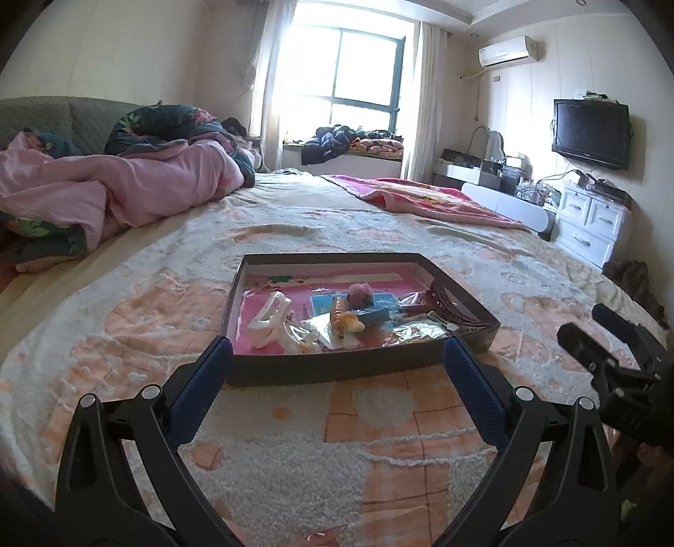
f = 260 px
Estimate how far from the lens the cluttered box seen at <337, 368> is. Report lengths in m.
roughly 0.216m
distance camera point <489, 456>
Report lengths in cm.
roughly 14.0cm
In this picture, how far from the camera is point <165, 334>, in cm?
roughly 24.5cm
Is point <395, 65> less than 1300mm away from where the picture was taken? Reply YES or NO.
NO
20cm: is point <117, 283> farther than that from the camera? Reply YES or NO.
YES
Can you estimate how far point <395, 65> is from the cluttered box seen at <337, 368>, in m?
roughly 4.016m
